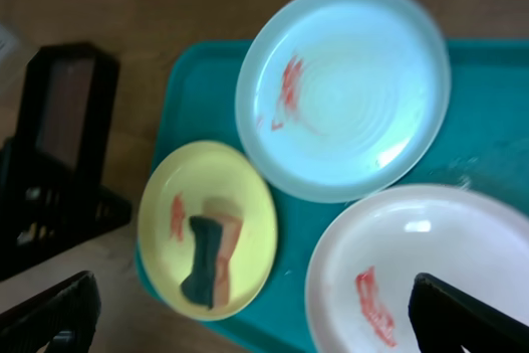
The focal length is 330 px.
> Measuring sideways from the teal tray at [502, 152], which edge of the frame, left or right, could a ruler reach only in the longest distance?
left
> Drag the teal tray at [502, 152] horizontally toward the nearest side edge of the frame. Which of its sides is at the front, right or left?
right
